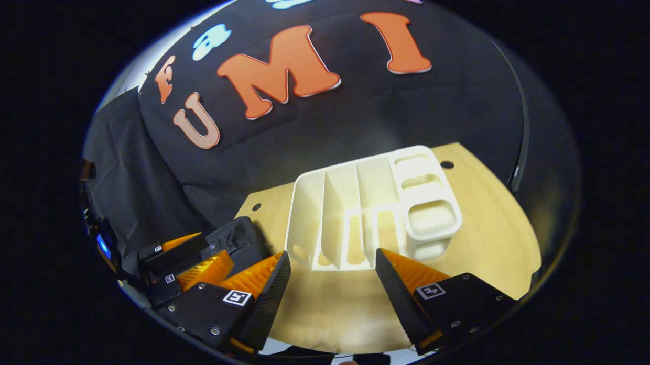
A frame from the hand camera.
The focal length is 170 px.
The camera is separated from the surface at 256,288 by 8.0 cm.
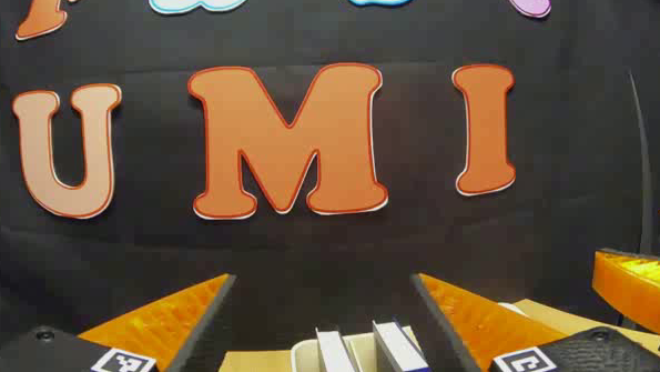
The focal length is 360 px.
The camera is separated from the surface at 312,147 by 67.2 cm.
